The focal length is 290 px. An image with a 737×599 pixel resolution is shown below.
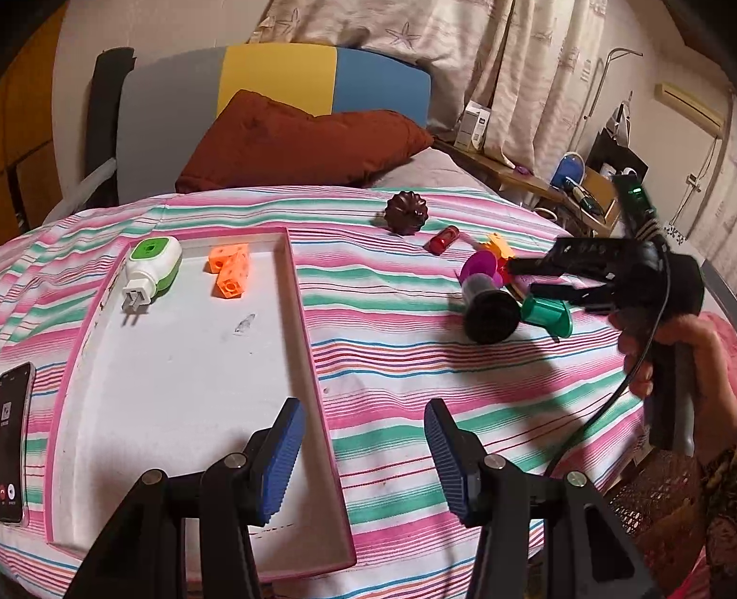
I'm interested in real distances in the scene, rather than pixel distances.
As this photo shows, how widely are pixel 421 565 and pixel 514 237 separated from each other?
56.5 centimetres

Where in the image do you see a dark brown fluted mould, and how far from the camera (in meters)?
(406, 213), 0.390 meters

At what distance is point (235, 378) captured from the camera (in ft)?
0.61

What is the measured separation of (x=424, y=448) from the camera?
0.17m

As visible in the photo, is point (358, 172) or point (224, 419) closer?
point (224, 419)

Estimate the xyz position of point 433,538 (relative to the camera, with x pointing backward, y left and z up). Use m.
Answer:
(-0.129, -0.040, -0.142)

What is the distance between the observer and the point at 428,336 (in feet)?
0.86

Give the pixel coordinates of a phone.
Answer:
(11,436)

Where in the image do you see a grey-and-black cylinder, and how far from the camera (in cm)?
[489, 310], 25.7 cm

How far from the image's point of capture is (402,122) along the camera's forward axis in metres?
0.62

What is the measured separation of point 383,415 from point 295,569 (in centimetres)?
11.7

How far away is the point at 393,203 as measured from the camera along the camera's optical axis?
0.39 m

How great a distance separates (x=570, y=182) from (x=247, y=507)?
7.026ft

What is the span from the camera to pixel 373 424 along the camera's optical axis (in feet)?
0.59

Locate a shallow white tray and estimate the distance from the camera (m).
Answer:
[189, 374], 0.178 m

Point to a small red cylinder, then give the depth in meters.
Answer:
(444, 238), 0.395 meters

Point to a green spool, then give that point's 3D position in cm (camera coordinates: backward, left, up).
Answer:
(549, 317), at (-30.9, -22.1, -1.7)

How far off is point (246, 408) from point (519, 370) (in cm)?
24.3

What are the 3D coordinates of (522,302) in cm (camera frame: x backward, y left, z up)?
(-35.4, -20.6, 0.0)

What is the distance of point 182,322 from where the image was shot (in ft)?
0.69

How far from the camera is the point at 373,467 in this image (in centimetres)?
15.8

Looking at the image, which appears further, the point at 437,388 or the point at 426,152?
the point at 426,152

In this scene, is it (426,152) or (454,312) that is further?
(426,152)
